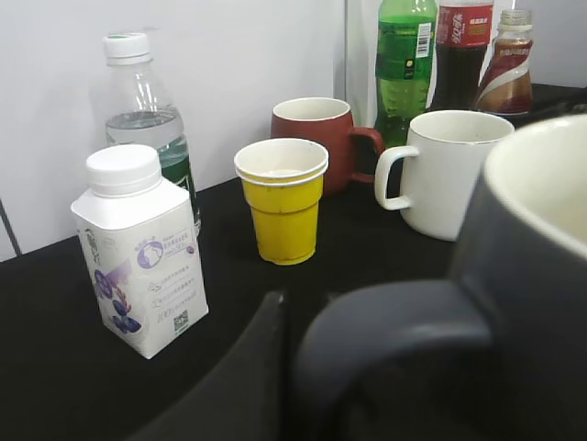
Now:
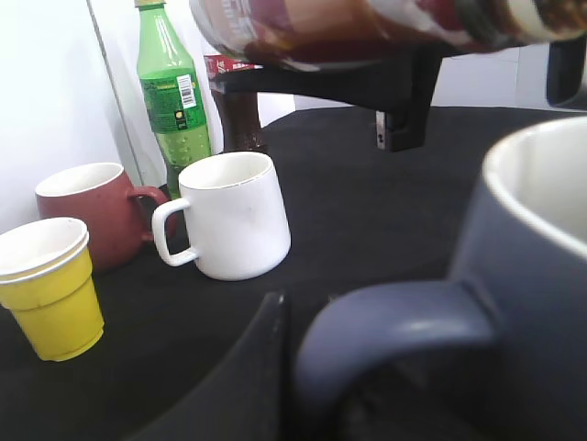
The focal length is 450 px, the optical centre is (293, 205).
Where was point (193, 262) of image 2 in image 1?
[400, 211]
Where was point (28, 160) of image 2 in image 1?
[265, 84]
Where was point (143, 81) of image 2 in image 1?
[383, 24]
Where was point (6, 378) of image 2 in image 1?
[235, 265]
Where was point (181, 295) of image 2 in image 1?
[385, 238]
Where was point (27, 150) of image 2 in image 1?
[267, 74]
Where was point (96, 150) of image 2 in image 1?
[317, 86]
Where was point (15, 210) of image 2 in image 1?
[246, 127]
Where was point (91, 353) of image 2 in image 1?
[302, 266]
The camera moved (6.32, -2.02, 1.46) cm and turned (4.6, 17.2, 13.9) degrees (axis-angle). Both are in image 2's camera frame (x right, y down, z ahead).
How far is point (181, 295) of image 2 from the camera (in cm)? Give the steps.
In image 1: (385, 238)
Lens distortion: small
With the camera's turn undone = (385, 238) rotated by (-4.6, -17.2, -13.9) degrees = (260, 267)
Shift in x = 260 - 181 = 79 px
Pixels from centre = 260 - 293 = -33 px
Depth = (focal length · move right - pixels from centre · move ahead) / shift = (450 · 6.32 - (-33) · 1.46) / 79 = (2844 - (-48.18)) / 79 = 2892.18 / 79 = 36.6 cm
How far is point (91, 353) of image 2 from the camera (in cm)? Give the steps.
In image 1: (302, 266)
Lens distortion: small
With the camera's turn undone = (302, 266) rotated by (-4.6, -17.2, -13.9) degrees = (184, 319)
Shift in x = 184 - 91 = 93 px
Pixels from centre = 184 - 293 = -109 px
Depth = (focal length · move right - pixels from centre · move ahead) / shift = (450 · 6.32 - (-109) · 1.46) / 93 = (2844 - (-159.14)) / 93 = 3003.14 / 93 = 32.3 cm
